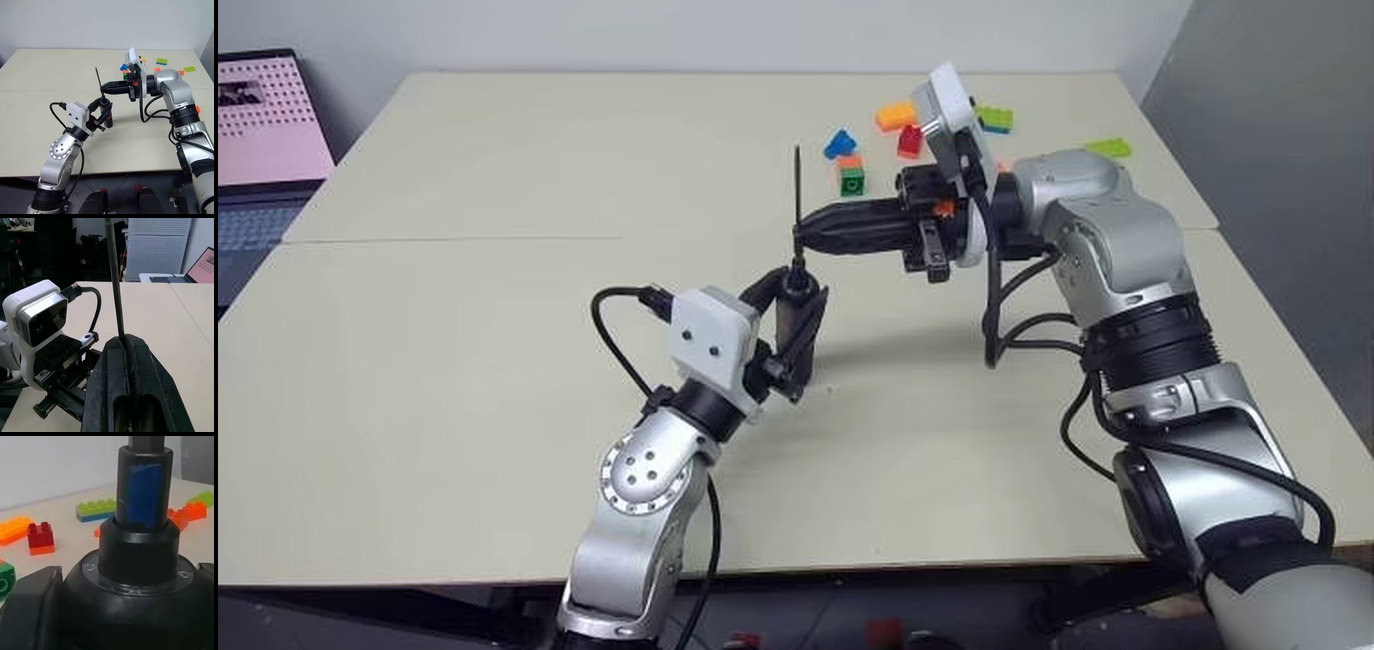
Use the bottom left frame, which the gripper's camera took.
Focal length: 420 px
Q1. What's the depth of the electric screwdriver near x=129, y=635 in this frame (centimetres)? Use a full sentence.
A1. The distance from the camera to the electric screwdriver near x=129, y=635 is 7.9 centimetres.

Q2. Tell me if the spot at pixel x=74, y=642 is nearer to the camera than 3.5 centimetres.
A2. nope

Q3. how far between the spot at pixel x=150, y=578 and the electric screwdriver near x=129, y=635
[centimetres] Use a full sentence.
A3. The electric screwdriver near x=129, y=635 lies at a distance from the spot at pixel x=150, y=578 of about 1.2 centimetres.

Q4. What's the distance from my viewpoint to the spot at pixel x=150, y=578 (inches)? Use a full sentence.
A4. The spot at pixel x=150, y=578 has a depth from the camera of 3.3 inches.

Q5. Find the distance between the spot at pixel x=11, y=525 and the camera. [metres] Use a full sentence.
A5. The spot at pixel x=11, y=525 sits 0.586 metres from the camera.

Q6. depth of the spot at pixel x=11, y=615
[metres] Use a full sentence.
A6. Seen from the camera, the spot at pixel x=11, y=615 lies at a depth of 0.073 metres.

